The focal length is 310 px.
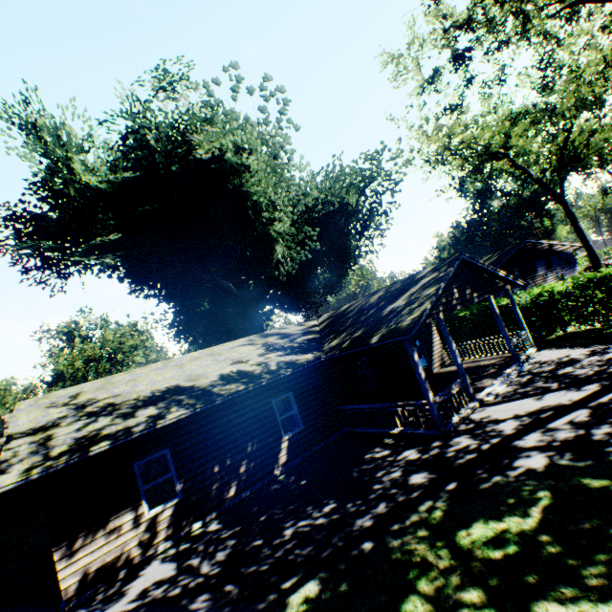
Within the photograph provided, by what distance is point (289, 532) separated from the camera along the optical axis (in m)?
7.76

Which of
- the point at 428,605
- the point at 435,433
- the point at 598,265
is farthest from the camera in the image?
the point at 598,265

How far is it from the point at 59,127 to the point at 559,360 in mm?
29661

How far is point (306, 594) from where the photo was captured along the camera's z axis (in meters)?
5.64

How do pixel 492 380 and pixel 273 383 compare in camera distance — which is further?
pixel 492 380

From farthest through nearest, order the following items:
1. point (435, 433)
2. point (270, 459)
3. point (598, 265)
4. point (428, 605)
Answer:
point (598, 265), point (270, 459), point (435, 433), point (428, 605)

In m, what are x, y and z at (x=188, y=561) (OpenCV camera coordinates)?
(-3.07, 6.69, 8.01)

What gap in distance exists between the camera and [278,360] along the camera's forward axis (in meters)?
13.0

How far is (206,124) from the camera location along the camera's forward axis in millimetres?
20875

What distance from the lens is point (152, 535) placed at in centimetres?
894

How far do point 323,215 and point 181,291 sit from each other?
523 inches

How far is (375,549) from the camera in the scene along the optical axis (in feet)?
20.2

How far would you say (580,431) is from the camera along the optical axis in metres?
7.68

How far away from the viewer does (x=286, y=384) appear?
1288cm

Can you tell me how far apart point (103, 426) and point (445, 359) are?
61.3ft

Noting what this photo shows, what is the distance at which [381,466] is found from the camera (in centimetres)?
953

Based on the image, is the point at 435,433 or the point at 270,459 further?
the point at 270,459

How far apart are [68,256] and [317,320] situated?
15161mm

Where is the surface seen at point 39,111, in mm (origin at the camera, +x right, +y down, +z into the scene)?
(-16794, -12272, 19297)

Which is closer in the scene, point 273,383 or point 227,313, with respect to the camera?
point 273,383

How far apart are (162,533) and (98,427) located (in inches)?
144

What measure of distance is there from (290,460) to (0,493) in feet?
67.1

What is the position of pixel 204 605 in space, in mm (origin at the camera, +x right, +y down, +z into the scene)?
(-2080, 6123, 6250)
